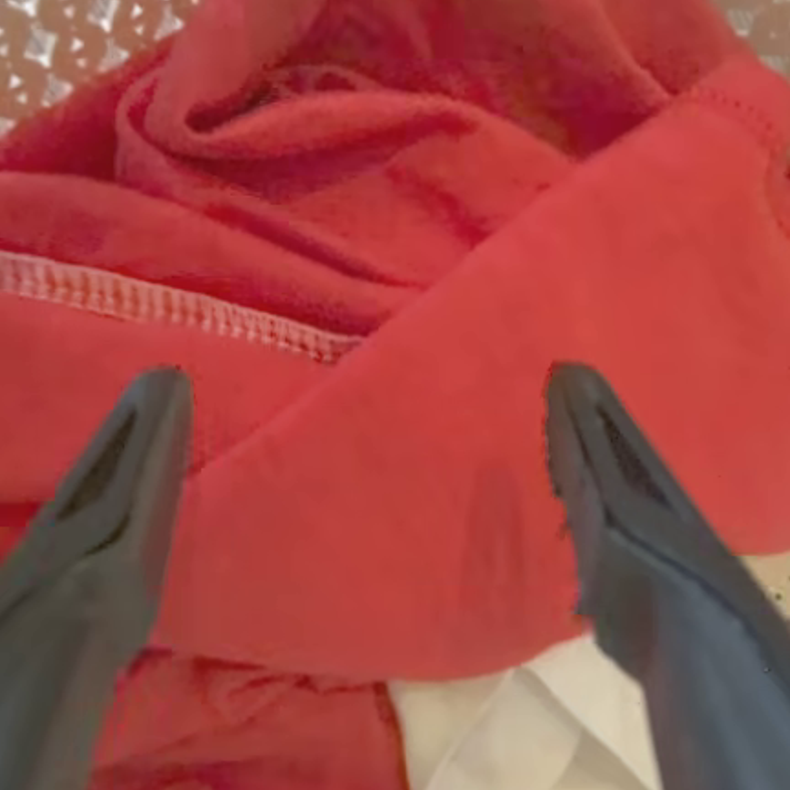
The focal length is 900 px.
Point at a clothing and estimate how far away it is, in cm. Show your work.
Position in the image: (434, 181)
Edges: (60, 106), (505, 668)
Apparent span = √((505 − 60)² + (668 − 106)²) = 717 px
Physical span ≈ 12.2 cm
Distance = focal length × physical span / apparent span = 900 × 12.2 / 717 = 15.3 cm
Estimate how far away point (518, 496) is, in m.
0.146
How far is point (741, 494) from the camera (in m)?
0.152
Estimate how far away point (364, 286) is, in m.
0.144
